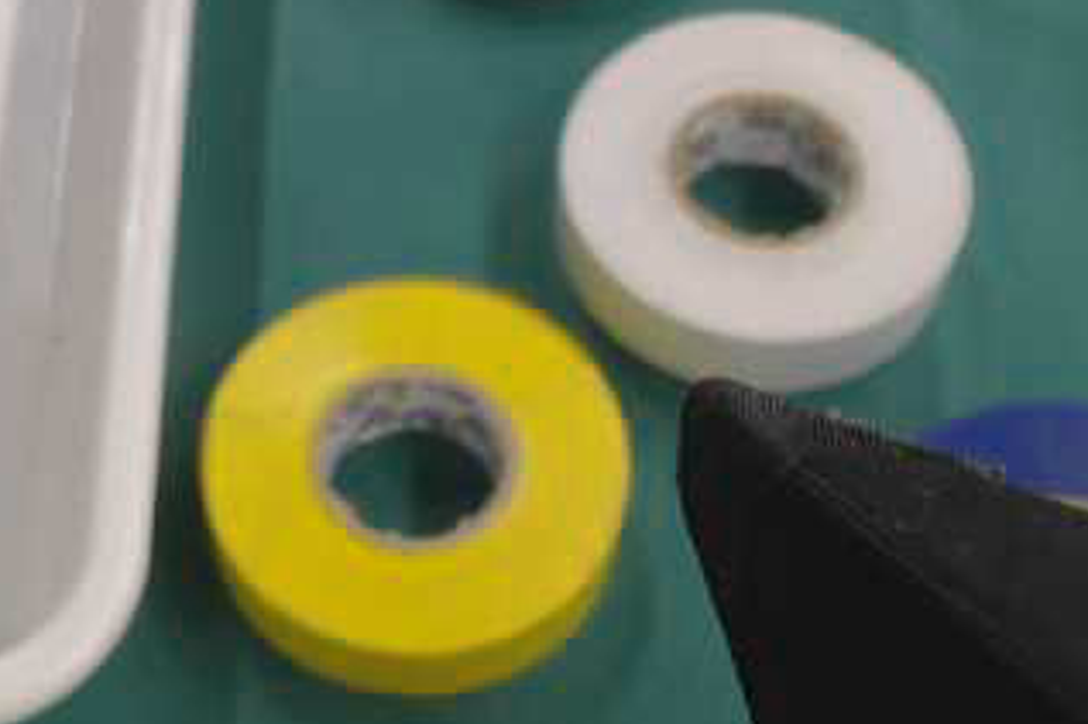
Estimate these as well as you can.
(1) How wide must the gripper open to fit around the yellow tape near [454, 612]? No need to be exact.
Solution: 7 cm.
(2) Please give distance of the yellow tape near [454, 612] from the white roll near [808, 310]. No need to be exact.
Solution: 9 cm.
